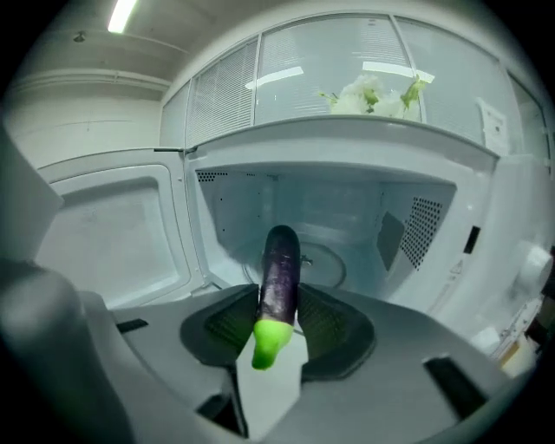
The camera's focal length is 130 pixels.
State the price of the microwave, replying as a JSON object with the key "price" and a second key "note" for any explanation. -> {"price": null, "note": "The price can't be told from the photo."}
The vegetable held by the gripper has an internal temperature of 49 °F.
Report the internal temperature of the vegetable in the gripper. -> Its internal temperature is 49 °F.
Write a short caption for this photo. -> Gripper holding an eggplant at an open microwave
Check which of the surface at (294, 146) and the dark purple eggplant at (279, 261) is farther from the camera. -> the dark purple eggplant at (279, 261)
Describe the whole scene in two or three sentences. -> A gripper with dark fingers holds a purple eggplant with a bright green end in front of an open white microwave. The microwave's door is swung out to the left, and white flowers can be seen above it. Behind are glass panels, some with blinds, and a lit ceiling light is at the top left.
